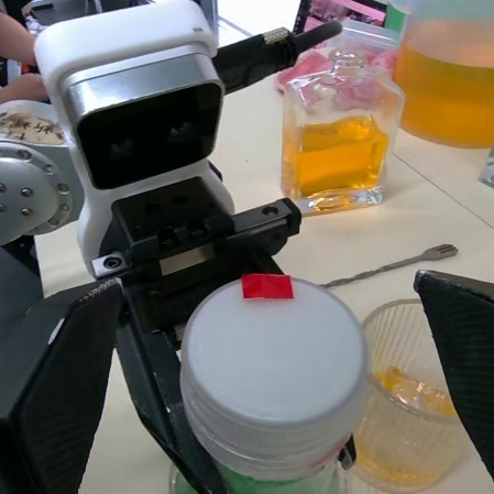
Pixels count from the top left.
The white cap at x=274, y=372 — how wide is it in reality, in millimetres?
38 millimetres.

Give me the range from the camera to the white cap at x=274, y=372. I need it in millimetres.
85 millimetres.

